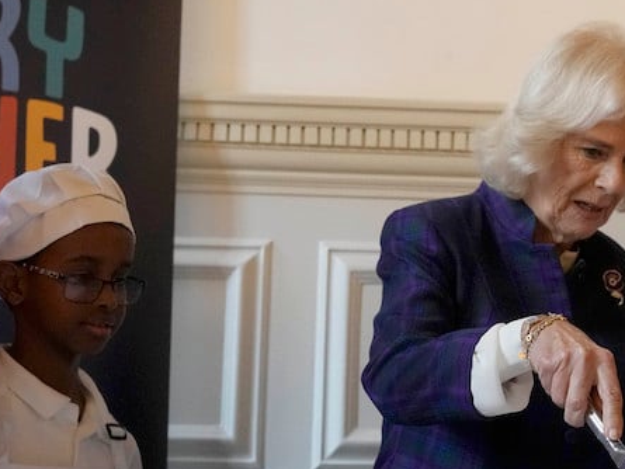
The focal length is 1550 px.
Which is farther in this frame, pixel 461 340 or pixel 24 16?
pixel 24 16

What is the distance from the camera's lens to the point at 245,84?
358cm

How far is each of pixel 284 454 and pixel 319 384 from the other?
6.8 inches

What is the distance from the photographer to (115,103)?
3.34 metres

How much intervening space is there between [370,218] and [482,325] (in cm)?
116

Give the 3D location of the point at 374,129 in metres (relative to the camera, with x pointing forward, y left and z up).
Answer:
(3.47, -0.14, 0.23)

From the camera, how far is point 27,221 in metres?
2.60

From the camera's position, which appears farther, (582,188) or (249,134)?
(249,134)

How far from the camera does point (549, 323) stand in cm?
201

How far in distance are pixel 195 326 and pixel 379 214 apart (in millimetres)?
476

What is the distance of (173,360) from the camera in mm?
3444

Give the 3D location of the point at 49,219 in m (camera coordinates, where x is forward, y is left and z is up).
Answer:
(2.59, 0.42, 0.02)

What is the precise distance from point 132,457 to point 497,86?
53.2 inches

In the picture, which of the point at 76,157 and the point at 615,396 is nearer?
the point at 615,396

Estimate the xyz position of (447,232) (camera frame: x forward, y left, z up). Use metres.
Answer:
(2.41, -0.21, 0.00)

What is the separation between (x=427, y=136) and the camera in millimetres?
3470

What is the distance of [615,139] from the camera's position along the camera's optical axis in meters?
2.46

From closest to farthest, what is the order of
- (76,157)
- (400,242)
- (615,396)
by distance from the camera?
(615,396)
(400,242)
(76,157)

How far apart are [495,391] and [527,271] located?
401mm

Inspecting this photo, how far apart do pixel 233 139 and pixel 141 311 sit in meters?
0.48

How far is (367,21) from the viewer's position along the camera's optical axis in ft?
11.8

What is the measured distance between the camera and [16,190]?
8.56 ft

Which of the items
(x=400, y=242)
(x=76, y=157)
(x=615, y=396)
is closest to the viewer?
(x=615, y=396)
